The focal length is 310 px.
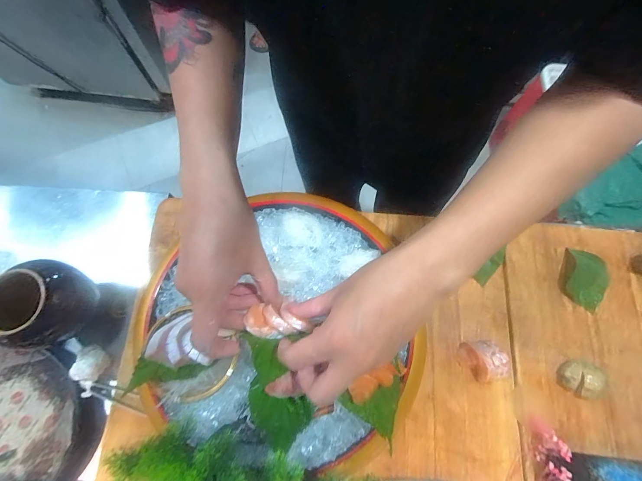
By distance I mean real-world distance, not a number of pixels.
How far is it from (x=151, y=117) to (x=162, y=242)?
1311 millimetres

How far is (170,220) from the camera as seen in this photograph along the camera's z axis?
1.411 ft

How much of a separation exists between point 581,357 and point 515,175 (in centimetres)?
30.7

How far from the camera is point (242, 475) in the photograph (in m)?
0.23

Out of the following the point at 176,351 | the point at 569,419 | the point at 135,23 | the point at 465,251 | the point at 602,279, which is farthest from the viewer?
the point at 135,23

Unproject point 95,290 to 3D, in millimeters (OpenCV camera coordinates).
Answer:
(-297, 66, 403)

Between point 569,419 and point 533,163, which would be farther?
point 569,419

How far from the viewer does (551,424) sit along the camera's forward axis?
36.6 cm

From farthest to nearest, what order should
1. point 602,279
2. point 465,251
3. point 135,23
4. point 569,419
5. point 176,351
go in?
point 135,23 > point 602,279 > point 569,419 > point 176,351 > point 465,251

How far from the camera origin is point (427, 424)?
0.37 meters

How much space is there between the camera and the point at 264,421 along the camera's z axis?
28.3 cm

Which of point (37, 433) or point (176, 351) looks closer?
point (176, 351)

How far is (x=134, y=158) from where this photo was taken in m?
1.41

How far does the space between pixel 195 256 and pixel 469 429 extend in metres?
0.38

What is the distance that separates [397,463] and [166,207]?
44.3 centimetres

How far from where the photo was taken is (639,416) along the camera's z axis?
378 mm

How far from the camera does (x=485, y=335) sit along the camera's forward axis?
0.40 meters

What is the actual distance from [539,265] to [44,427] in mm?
687

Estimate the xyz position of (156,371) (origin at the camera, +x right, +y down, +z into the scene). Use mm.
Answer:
(-149, 119, 276)

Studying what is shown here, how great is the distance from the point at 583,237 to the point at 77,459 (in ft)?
2.38

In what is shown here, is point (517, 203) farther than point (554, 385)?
No

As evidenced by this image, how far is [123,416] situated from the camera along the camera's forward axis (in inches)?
14.23

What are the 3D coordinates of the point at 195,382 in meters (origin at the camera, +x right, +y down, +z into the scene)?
(-0.115, 0.130, 0.280)
